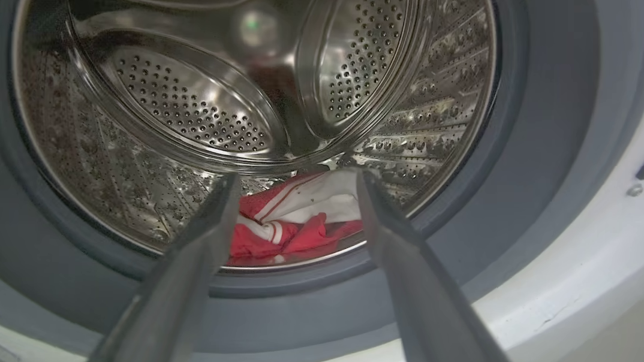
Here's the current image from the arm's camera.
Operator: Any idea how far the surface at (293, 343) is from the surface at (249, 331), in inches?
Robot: Taking depth into account, the surface at (293, 343) and the surface at (249, 331) are 1.5 inches apart.
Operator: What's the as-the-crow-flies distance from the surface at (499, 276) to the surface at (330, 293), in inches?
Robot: Measured in 3D, the distance from the surface at (499, 276) to the surface at (330, 293) is 5.5 inches.
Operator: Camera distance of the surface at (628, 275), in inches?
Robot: As far as I can tell, the surface at (628, 275) is 8.7 inches from the camera.
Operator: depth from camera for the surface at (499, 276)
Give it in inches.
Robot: Seen from the camera, the surface at (499, 276) lies at a depth of 8.6 inches.
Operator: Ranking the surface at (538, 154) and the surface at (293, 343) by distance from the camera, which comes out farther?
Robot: When the surface at (538, 154) and the surface at (293, 343) are compared by camera distance, the farther is the surface at (293, 343).
